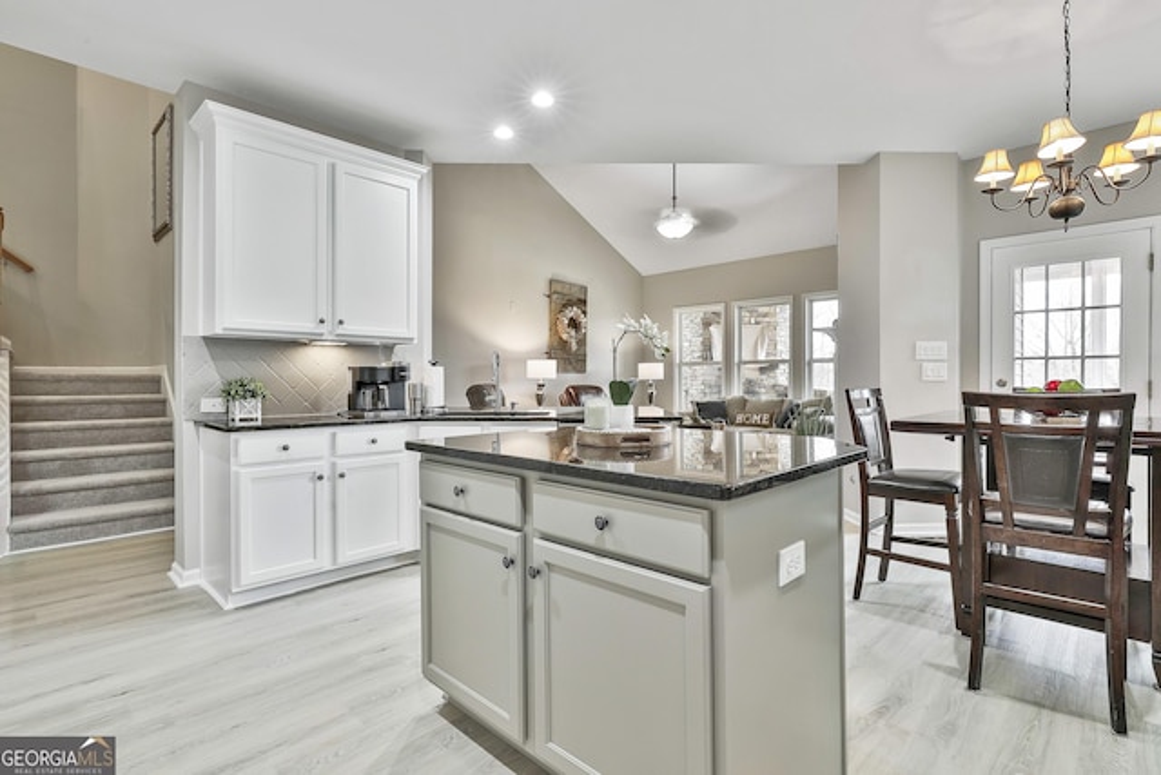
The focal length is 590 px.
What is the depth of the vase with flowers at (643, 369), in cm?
192.5
